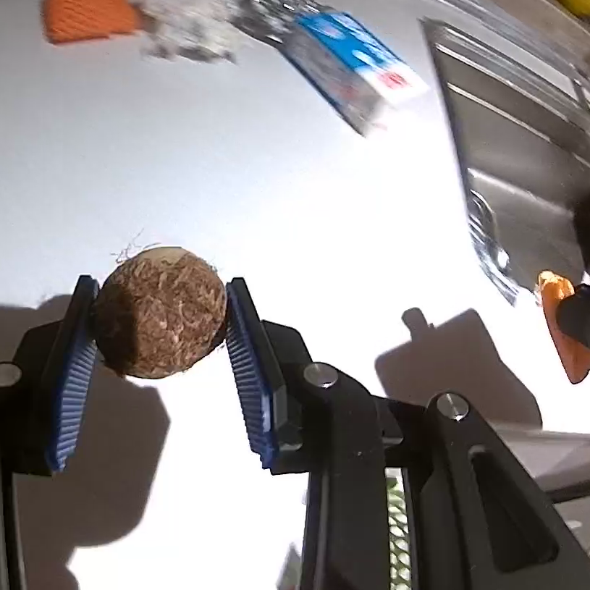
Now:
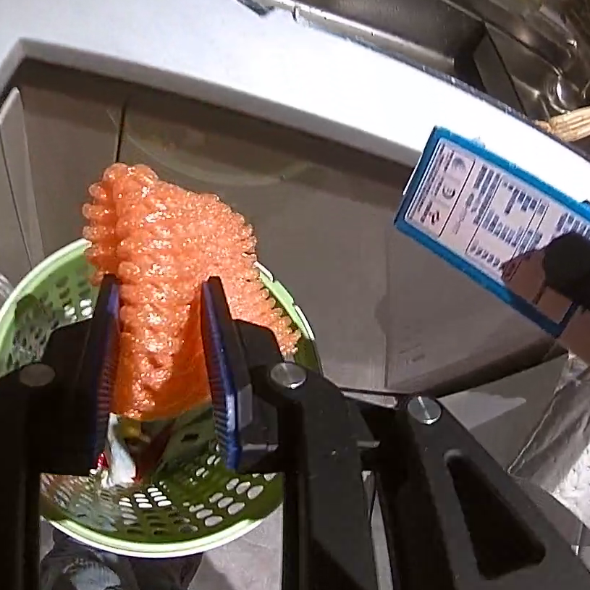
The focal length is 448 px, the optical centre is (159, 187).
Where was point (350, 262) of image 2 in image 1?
hidden
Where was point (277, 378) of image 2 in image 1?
on the gripper
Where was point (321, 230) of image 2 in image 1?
hidden
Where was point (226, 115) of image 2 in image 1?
hidden
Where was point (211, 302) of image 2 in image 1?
on the gripper
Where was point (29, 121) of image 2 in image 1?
hidden
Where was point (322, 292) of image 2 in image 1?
hidden
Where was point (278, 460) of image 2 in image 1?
on the gripper
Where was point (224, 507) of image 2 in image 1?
out of view
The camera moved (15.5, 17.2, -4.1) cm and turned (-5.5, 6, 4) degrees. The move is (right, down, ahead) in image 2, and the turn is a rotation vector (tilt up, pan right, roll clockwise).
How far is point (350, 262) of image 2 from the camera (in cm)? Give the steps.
In image 1: hidden, so can't triangulate
Estimated depth ≈ 41.4 cm
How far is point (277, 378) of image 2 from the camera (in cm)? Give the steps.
In image 1: it moves with the camera, so can't triangulate
Estimated depth ≈ 7.4 cm
